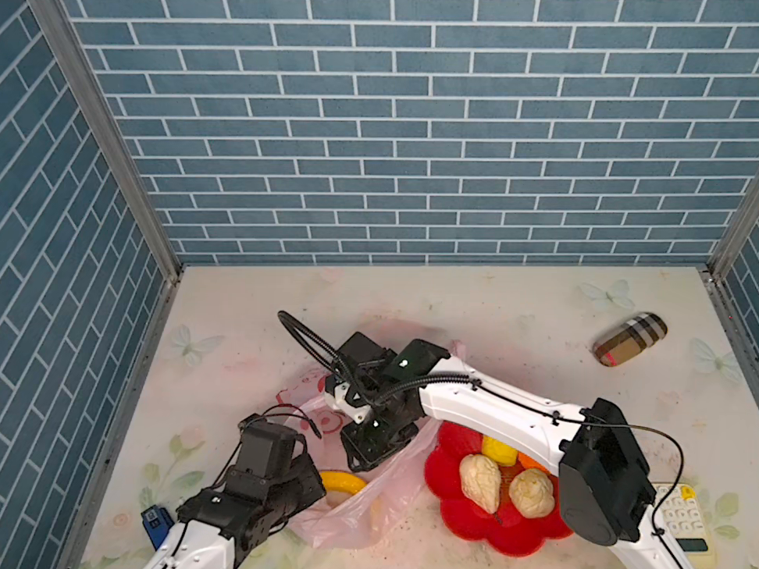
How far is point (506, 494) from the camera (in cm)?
88.8
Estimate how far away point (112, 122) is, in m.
0.997
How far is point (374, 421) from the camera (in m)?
0.757
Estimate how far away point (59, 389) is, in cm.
89.0
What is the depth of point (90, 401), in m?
0.973
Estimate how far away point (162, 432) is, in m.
0.987
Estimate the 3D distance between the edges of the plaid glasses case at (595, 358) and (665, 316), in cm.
17.2
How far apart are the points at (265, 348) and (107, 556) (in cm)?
41.8
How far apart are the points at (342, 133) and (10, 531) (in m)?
0.787
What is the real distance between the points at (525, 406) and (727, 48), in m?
0.713
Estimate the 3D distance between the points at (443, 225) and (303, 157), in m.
0.308
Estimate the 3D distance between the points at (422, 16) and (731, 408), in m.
0.847
